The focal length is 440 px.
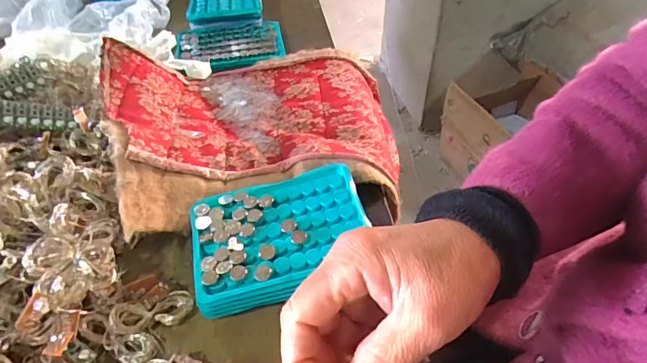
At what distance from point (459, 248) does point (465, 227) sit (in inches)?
0.56

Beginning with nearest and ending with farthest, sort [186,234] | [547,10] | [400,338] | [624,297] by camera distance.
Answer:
[400,338]
[624,297]
[186,234]
[547,10]

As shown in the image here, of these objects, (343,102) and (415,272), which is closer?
(415,272)

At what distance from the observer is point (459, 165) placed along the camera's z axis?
4.227 feet

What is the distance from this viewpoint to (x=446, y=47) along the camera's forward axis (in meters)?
1.25

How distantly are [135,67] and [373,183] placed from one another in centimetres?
26.8

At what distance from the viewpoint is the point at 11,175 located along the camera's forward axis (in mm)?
354

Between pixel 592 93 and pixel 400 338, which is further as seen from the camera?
pixel 592 93

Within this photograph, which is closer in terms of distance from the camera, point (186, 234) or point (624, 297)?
point (624, 297)

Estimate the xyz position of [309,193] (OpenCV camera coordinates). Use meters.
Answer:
(-0.011, 0.009, 0.356)

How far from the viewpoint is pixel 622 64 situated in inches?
11.90

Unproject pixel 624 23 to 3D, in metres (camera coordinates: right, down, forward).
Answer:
(0.705, -0.370, 1.004)

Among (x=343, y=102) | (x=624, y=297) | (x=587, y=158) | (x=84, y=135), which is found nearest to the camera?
(x=624, y=297)

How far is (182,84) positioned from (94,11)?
0.550 feet

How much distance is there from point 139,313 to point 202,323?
0.04m

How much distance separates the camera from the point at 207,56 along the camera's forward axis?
538 mm

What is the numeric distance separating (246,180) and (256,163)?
0.02 metres

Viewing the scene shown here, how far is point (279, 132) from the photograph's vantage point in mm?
438

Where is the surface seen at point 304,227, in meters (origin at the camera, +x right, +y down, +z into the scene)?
(-0.014, 0.035, 0.335)

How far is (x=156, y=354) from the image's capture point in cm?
29.5

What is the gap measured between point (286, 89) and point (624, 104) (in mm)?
318

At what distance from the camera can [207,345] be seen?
306 mm

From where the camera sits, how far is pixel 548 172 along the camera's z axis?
254 mm
